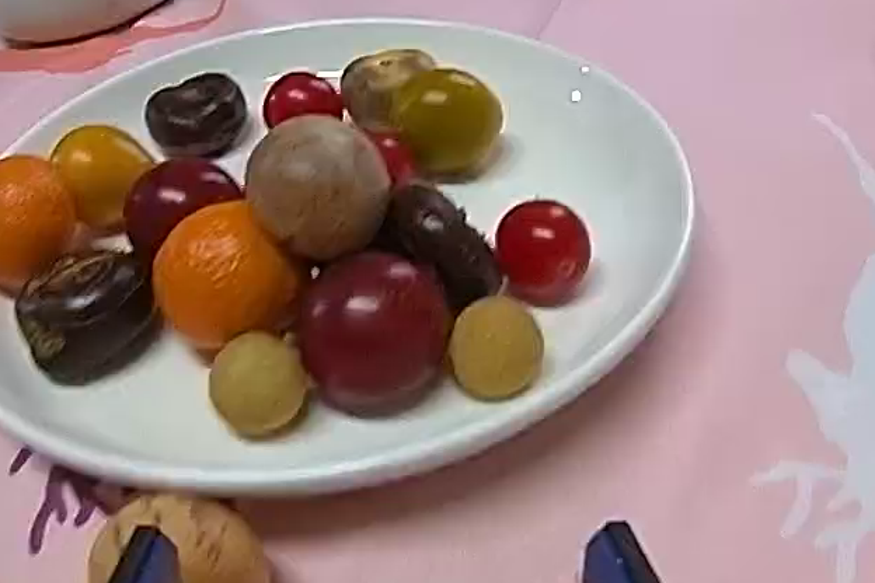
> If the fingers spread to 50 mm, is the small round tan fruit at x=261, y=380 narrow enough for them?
yes
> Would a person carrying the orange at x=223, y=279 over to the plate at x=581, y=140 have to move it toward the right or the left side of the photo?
right
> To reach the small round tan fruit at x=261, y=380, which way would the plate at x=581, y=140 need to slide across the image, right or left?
left
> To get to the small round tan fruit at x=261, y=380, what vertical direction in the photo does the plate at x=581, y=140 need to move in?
down
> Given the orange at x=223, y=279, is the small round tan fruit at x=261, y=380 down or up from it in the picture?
down
